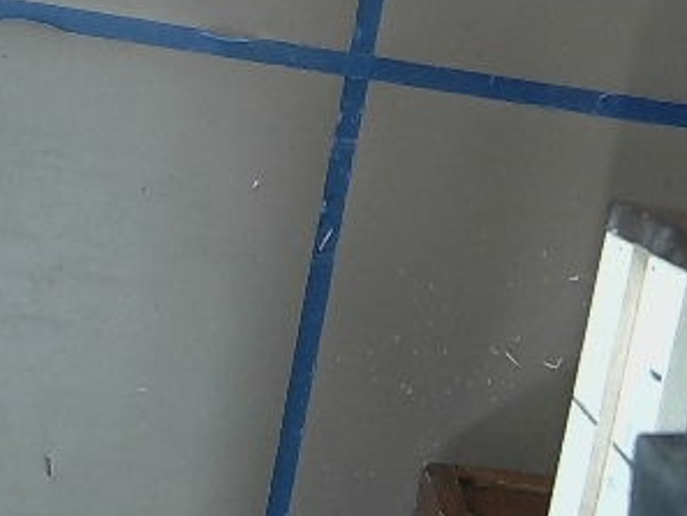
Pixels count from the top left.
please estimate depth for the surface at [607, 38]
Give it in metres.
0.435 metres

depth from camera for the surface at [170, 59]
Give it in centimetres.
42.1 centimetres

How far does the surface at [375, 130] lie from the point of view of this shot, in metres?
0.436 metres

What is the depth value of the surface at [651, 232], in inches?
11.9 inches

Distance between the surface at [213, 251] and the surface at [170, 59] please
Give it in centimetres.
8.1 centimetres

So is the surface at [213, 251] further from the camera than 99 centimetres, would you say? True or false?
False

